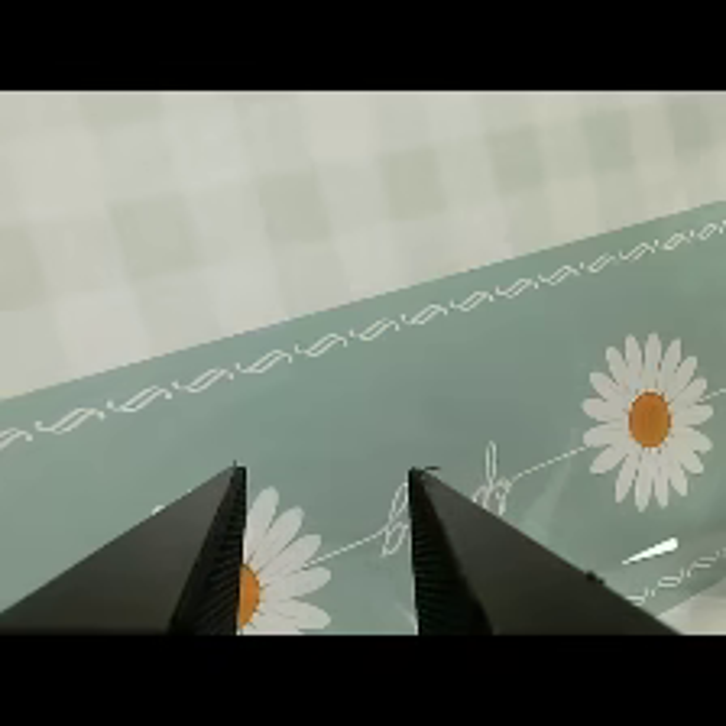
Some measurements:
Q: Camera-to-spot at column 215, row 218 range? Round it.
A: 0.41 m
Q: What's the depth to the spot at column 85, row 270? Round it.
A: 0.38 m
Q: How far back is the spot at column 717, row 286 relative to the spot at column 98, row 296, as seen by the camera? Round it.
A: 0.18 m
